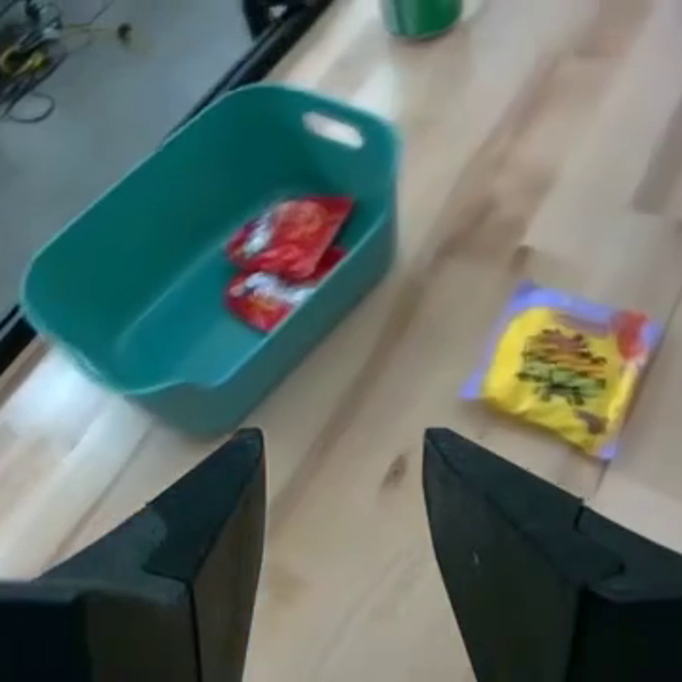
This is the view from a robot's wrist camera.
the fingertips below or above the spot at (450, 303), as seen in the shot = below
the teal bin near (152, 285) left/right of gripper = left
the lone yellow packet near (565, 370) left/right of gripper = right
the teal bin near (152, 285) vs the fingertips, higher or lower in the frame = higher
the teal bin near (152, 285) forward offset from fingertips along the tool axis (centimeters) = 30
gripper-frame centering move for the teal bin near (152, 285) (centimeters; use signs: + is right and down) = (-10, 5)
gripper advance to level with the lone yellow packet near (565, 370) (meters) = 0.17
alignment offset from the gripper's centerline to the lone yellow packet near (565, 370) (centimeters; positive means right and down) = (12, 5)
